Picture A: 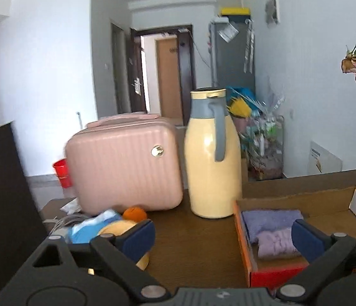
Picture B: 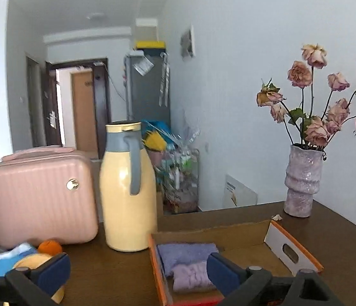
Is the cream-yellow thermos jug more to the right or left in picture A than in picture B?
Right
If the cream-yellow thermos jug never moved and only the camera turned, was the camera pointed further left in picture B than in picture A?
No
